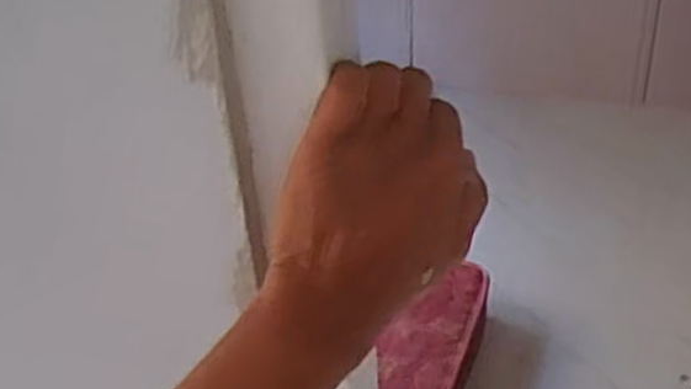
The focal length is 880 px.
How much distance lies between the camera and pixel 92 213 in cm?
111.7

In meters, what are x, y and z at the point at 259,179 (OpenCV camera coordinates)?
(-0.038, -0.007, 0.398)

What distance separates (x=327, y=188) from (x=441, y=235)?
61 millimetres

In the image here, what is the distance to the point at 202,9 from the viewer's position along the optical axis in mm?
354

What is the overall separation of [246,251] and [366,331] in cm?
7.4

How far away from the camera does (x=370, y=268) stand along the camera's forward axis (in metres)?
0.376

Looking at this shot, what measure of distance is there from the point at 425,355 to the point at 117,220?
1489 millimetres

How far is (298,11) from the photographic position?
35.6 cm

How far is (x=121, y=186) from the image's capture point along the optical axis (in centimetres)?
115.0

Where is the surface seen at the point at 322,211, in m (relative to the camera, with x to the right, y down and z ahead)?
(-0.010, 0.007, 0.374)

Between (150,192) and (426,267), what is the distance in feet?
2.774

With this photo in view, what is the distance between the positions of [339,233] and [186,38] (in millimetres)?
101

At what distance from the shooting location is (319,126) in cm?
37.1

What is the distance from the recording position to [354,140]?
1.227 ft

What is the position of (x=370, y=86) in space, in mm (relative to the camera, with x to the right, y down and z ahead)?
(11, -46, 378)

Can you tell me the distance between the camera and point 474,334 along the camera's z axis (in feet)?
8.483

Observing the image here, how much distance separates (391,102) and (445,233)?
0.064m

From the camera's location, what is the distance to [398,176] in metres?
0.382
